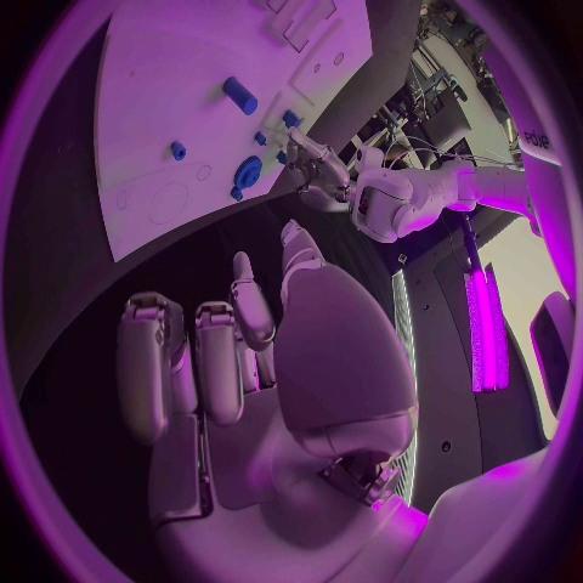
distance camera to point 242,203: 37 centimetres
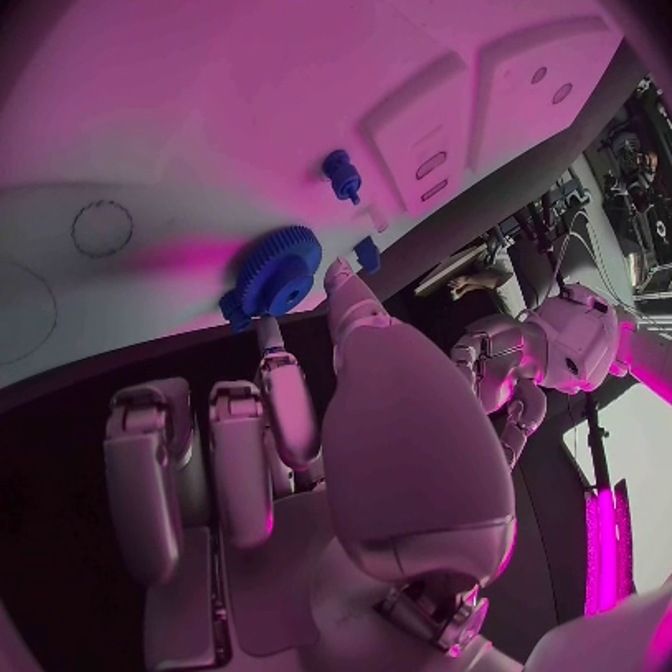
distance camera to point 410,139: 9 centimetres
